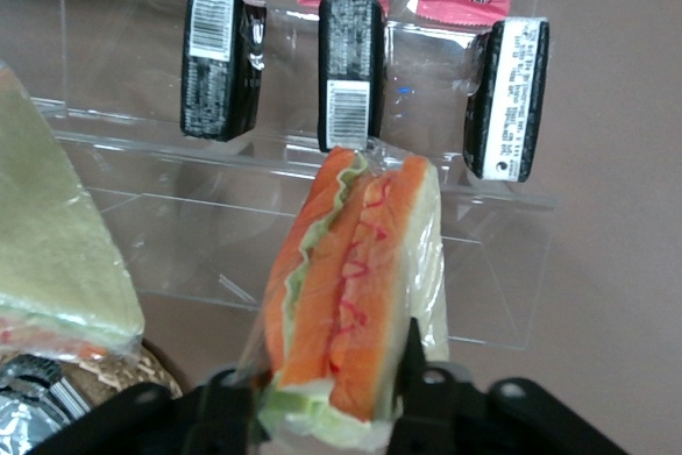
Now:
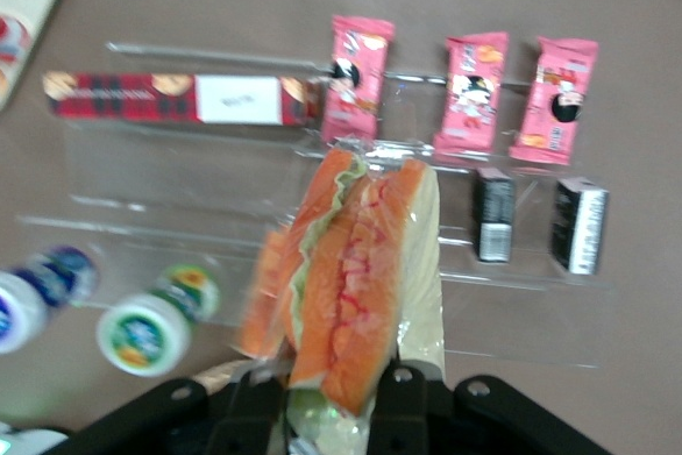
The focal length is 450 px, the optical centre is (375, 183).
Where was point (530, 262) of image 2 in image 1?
[457, 196]
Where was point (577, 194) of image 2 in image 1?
[494, 29]
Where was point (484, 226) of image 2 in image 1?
[331, 85]
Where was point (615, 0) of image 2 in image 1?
out of view
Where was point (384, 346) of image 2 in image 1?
moved
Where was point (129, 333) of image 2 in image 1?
out of view
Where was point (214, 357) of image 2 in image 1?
hidden
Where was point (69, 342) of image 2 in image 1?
out of view
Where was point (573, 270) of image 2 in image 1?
[487, 173]
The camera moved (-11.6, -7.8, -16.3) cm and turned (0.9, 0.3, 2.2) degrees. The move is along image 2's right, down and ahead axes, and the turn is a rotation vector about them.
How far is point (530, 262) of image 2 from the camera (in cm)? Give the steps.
In image 1: (457, 196)
Lens distortion: small
With the camera's turn undone = (457, 196) rotated by (-0.9, -0.3, -2.2) degrees = (455, 200)
Parallax in x = 455 - 530 = -75 px
Pixels from centre = 455 - 375 = 80 px
Depth = (focal length · move right - pixels from centre · move ahead) / parallax = (450 · (-11.6) - 80 · (-16.3)) / (-75) = (-5220 - (-1304)) / (-75) = -3916 / (-75) = 52.2 cm
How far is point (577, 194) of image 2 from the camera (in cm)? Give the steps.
In image 1: (494, 29)
Lens distortion: small
With the camera's turn undone = (494, 29) rotated by (-0.9, -0.3, -2.2) degrees = (485, 33)
Parallax in y = 33 - 194 = -161 px
Pixels from centre = 33 - 183 = -150 px
Depth = (focal length · move down - pixels from centre · move ahead) / parallax = (450 · (-7.8) - (-150) · (-16.3)) / (-161) = (-3510 - 2445) / (-161) = -5955 / (-161) = 37.0 cm
